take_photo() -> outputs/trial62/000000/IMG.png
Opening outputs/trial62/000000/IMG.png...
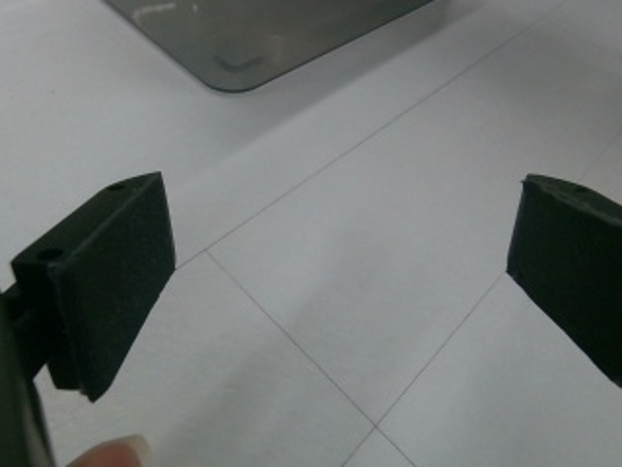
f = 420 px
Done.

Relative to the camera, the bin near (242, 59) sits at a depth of 0.244 metres.
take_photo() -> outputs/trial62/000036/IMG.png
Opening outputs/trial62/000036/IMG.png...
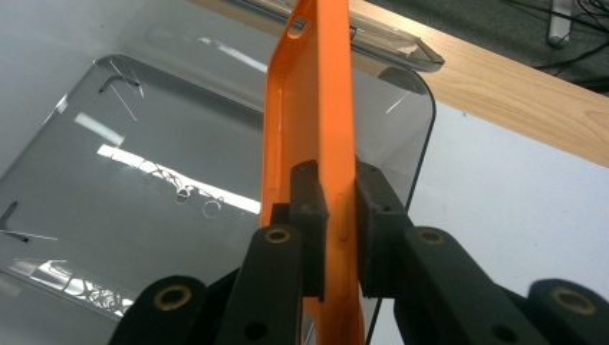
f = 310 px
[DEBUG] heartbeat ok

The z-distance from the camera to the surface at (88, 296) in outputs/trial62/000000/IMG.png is 0.070 metres.
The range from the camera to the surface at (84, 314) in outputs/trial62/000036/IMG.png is 0.186 metres.
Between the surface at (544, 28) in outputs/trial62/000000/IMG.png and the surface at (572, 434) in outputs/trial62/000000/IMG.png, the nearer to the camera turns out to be the surface at (572, 434) in outputs/trial62/000000/IMG.png.
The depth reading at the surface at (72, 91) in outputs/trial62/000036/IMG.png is 0.227 metres.
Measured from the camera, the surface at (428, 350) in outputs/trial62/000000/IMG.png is 0.158 metres away.
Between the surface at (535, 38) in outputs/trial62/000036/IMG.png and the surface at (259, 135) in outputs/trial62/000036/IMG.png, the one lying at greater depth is the surface at (535, 38) in outputs/trial62/000036/IMG.png.
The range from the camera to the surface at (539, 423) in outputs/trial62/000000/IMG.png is 0.147 metres.
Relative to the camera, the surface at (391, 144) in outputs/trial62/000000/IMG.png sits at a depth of 0.221 metres.
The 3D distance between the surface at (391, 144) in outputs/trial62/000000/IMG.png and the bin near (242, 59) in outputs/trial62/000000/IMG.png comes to 0.101 metres.
